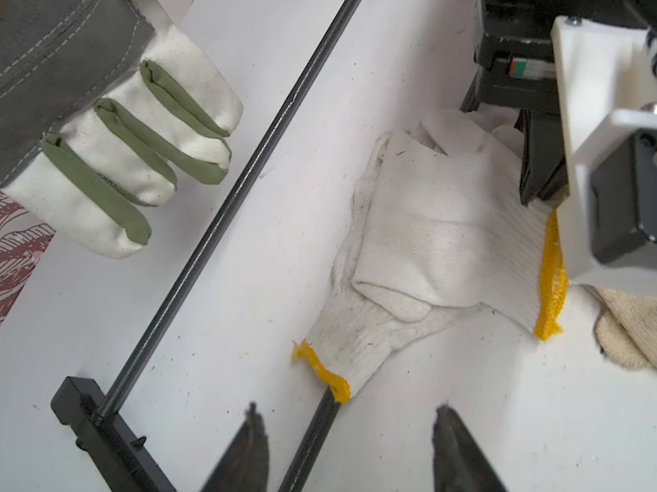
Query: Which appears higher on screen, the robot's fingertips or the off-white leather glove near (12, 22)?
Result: The off-white leather glove near (12, 22).
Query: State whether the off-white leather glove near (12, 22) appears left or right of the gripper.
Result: Left.
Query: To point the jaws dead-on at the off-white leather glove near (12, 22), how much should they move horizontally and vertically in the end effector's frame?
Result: Left 164 mm, up 65 mm.
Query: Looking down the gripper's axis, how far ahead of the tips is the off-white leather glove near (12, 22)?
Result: 156 mm.
